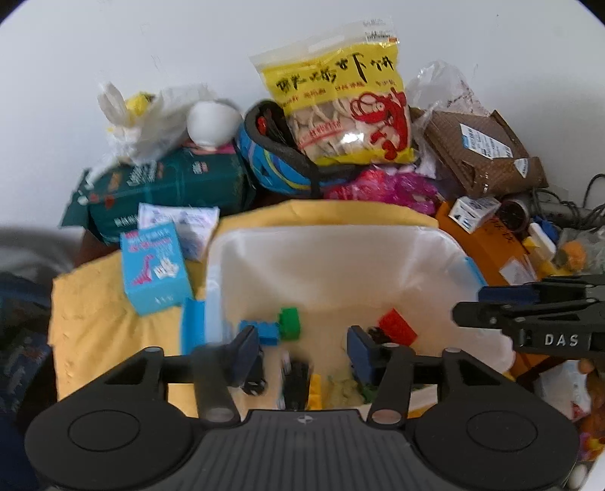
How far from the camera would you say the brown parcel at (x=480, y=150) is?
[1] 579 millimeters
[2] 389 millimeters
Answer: 2
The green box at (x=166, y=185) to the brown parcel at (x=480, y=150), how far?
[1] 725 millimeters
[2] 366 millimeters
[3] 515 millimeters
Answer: 3
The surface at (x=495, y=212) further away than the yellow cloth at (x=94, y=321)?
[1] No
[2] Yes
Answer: 2
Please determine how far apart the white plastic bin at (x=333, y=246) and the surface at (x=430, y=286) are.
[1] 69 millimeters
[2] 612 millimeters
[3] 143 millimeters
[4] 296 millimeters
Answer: 3
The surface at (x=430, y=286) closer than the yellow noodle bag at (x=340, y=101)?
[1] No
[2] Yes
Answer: 2
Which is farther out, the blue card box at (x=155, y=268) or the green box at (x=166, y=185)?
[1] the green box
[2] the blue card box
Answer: 1
